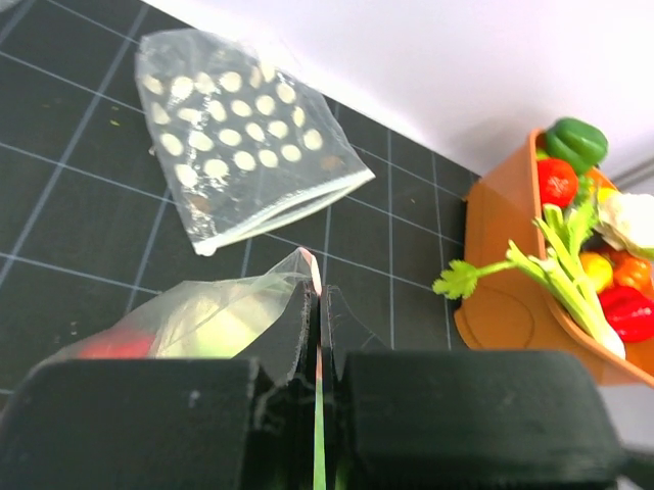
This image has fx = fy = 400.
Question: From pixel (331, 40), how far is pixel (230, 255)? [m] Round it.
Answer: 0.38

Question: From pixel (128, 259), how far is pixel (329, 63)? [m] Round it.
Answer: 0.44

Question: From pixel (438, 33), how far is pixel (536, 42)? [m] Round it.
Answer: 0.15

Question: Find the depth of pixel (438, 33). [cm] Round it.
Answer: 59

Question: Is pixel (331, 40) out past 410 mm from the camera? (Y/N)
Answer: Y

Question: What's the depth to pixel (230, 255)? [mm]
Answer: 457

